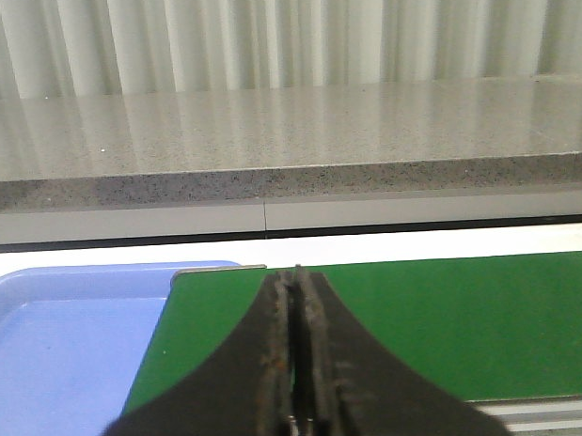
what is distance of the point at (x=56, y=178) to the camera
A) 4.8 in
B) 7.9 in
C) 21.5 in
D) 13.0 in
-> C
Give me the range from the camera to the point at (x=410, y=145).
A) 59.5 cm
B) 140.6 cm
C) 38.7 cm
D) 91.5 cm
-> A
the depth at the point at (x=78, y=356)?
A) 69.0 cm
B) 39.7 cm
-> B
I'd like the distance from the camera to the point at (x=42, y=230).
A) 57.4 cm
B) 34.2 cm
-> A
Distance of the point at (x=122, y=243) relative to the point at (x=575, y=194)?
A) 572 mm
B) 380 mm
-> A
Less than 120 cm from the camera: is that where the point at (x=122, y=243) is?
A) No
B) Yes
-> B
